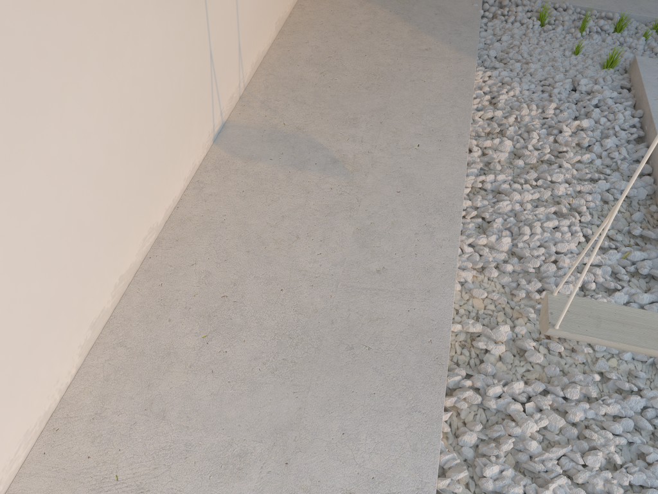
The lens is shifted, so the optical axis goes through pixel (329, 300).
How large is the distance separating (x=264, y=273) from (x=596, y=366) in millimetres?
1153

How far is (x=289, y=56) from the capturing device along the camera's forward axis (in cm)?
293

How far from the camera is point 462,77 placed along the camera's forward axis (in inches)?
115

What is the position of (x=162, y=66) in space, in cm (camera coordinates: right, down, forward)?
(-53, -75, 182)

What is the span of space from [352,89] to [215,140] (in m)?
0.77

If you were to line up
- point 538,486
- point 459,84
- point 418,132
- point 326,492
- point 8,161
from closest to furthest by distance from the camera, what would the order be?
point 8,161 → point 326,492 → point 538,486 → point 418,132 → point 459,84

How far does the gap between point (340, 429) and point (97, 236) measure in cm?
89

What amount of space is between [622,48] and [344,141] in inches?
76.7

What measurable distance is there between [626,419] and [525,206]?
955 mm

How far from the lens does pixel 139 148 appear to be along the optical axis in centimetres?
178

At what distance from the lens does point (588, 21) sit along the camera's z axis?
3.39m

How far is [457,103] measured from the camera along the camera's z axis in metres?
2.75

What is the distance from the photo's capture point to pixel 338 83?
2.80 meters

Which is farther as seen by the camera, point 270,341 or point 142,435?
point 270,341

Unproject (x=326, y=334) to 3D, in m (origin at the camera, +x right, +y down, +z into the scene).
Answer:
(-0.01, 0.11, 1.82)

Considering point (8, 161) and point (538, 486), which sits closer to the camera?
point (8, 161)

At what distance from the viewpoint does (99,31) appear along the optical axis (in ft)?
4.71

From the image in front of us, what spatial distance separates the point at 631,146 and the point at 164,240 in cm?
214

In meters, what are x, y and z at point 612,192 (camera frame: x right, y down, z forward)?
(1.22, -0.46, 2.44)

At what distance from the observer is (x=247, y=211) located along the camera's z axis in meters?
2.17

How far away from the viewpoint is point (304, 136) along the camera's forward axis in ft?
8.19

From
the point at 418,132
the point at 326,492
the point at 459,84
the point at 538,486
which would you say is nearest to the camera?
the point at 326,492

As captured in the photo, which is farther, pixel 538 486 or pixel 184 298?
pixel 184 298
